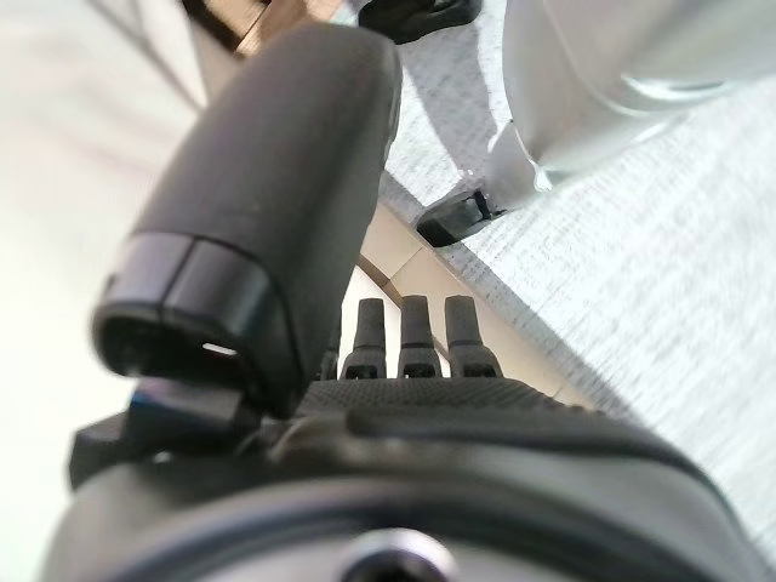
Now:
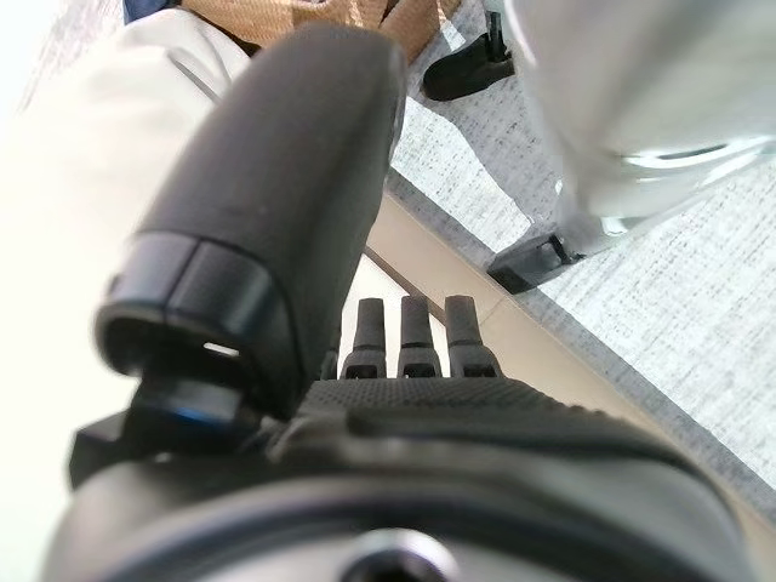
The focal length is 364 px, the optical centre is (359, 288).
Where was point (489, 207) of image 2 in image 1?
[421, 161]
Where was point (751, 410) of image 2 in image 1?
[630, 351]
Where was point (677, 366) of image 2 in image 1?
[573, 314]
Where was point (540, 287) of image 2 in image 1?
[463, 242]
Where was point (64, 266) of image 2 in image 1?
out of view
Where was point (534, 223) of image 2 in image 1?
[461, 179]
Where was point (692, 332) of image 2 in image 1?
[588, 284]
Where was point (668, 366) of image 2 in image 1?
[566, 314]
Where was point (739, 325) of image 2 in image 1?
[627, 279]
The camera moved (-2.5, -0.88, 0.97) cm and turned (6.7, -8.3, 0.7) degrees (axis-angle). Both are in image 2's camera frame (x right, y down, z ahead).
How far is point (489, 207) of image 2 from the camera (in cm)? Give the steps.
Match in image 1: (421, 161)
Lens distortion: small
Without the rotation = (421, 161) rotated by (-6.7, 8.3, -0.7) degrees = (473, 203)
Parallax in x = 473 - 489 = -16 px
Pixels from centre = 473 - 359 = 114 px
Depth = (focal length * move right - pixels from centre * move ahead) / parallax = (364 * (-2.5) - 114 * 0.97) / (-16) = (-910 - 110.58) / (-16) = -1020.58 / (-16) = 63.8 cm
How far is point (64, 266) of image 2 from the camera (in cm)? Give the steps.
Match in image 1: out of view, so can't triangulate
Depth: about 30.7 cm
